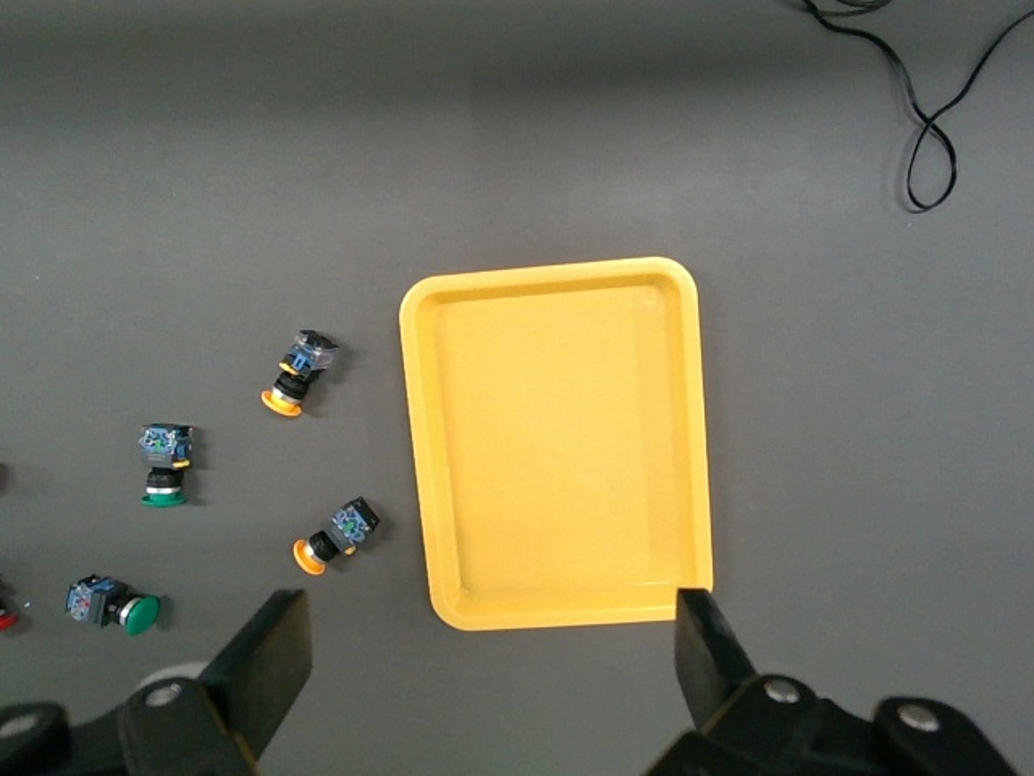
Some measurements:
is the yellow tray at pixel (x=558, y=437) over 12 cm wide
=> Yes
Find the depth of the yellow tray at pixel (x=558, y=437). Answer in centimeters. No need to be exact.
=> 60 cm
